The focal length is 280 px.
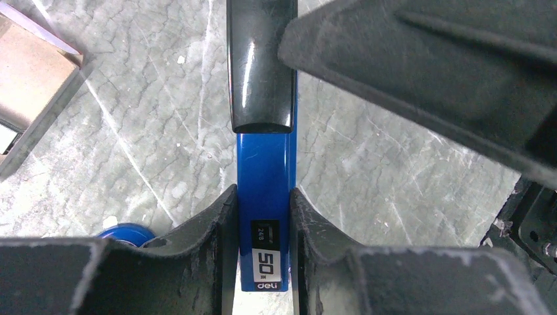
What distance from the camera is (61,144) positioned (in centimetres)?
14.6

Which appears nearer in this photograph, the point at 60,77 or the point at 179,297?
the point at 179,297

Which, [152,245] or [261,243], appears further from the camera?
[261,243]

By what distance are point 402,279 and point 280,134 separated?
0.302 feet

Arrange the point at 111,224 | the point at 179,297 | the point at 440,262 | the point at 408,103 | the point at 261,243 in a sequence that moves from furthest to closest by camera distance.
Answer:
the point at 111,224
the point at 261,243
the point at 408,103
the point at 179,297
the point at 440,262

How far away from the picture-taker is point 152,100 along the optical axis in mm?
157

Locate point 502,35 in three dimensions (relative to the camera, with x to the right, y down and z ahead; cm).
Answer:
(5.3, -2.9, 6.6)

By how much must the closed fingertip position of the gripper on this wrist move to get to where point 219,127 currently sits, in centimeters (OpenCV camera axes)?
(-2.8, -3.6, 1.7)

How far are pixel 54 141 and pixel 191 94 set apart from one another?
0.074 m

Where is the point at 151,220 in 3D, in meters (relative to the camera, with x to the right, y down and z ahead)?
(-0.071, 0.034, 0.158)

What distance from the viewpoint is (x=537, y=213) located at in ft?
0.721

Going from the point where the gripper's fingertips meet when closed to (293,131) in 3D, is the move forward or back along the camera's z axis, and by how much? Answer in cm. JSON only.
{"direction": "back", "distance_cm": 2.3}

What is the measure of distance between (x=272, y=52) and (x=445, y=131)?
0.215 feet

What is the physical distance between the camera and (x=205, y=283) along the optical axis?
72 mm

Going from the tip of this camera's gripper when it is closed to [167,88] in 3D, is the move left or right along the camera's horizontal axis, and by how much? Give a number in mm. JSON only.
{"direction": "left", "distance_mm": 56}

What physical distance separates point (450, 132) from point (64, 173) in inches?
6.82

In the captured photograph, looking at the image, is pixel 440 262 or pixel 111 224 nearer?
pixel 440 262

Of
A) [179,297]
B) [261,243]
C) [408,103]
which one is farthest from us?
[261,243]

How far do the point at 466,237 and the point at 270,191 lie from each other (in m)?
0.179

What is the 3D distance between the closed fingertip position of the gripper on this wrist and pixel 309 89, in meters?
0.074

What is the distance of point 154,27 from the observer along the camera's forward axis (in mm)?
156

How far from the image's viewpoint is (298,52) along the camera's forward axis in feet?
0.296

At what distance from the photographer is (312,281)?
0.061 m

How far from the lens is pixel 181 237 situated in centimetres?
8.0

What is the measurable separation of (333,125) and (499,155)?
0.392ft

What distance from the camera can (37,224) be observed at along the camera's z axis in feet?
0.473

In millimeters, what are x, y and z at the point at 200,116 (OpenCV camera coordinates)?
(-44, -25, 163)
